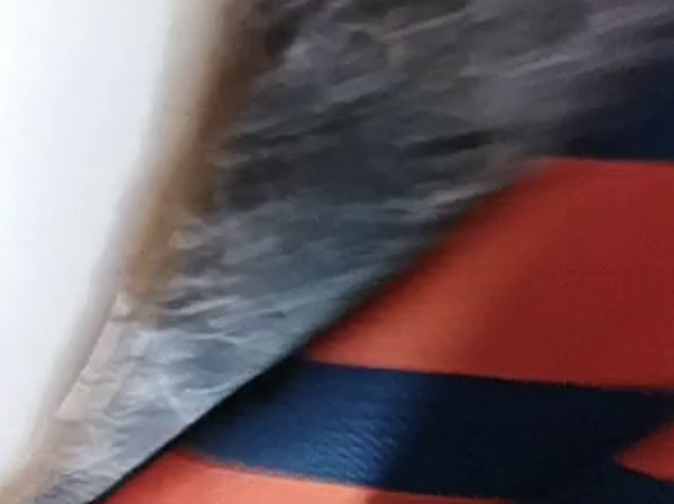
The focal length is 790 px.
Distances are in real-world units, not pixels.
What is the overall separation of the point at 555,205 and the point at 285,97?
1.12 inches

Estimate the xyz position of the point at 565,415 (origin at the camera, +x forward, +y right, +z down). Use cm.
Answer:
(7.9, 2.4, 1.7)

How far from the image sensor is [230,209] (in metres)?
0.09

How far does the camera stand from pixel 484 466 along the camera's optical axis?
0.282ft

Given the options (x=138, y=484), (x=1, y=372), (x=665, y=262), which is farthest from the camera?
(x=138, y=484)

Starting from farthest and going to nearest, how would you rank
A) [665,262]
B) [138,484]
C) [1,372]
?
[138,484], [1,372], [665,262]

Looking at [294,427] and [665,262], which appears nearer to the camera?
[665,262]

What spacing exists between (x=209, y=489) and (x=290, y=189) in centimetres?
4.9

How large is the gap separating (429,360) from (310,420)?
19mm

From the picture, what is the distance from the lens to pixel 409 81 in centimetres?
7.2

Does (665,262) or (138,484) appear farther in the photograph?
(138,484)

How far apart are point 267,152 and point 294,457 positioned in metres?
0.04

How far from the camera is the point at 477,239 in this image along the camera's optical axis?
0.07 meters

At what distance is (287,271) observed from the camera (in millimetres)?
87

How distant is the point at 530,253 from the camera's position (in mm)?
73

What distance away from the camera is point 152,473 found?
4.37 inches

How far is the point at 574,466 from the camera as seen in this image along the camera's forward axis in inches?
3.20

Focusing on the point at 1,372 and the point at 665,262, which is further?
the point at 1,372

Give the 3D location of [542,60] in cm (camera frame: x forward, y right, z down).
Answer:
(6.7, 1.8, -1.7)

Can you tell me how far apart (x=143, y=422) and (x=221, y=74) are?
53mm

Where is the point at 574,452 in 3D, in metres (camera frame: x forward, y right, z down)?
(0.080, 0.025, 0.022)

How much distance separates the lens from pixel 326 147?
78 mm

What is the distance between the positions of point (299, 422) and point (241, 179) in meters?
0.03
